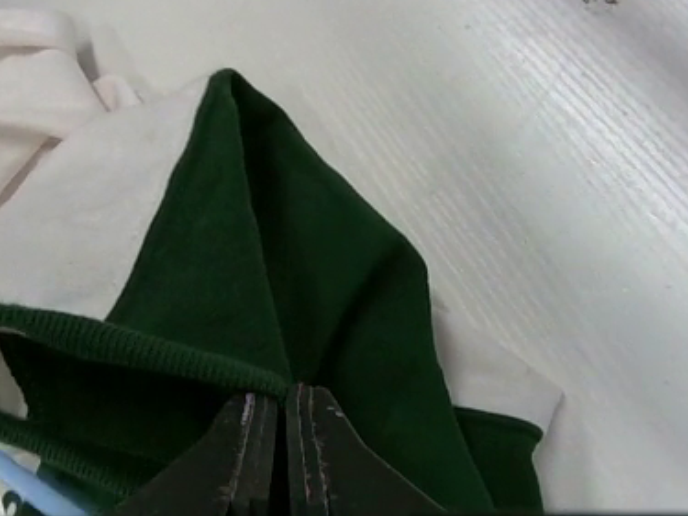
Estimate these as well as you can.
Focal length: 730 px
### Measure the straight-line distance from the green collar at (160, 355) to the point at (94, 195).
Roughly 5.2in.

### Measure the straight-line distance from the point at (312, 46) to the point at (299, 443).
Roughly 8.7in.

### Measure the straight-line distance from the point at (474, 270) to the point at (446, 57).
Roughly 3.1in.

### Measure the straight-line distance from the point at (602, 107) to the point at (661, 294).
Roughly 2.5in.

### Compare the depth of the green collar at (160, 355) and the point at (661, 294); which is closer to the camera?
The green collar at (160, 355), I think.

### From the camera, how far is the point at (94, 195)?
Approximately 10.0in.

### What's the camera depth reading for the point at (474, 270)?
Looks like 10.1in.

